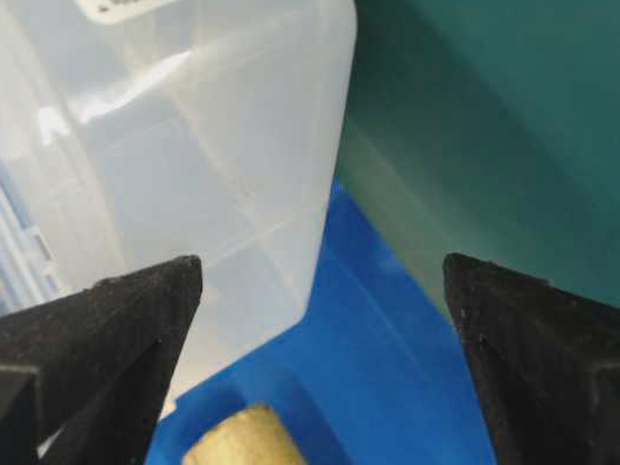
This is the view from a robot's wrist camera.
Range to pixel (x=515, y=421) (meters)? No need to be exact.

0.12

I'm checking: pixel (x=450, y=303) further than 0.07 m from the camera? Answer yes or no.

Yes

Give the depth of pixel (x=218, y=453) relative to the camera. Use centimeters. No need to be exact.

29

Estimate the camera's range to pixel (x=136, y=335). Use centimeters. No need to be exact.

12

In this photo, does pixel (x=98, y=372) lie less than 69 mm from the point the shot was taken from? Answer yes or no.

No

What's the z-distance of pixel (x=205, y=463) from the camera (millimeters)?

292

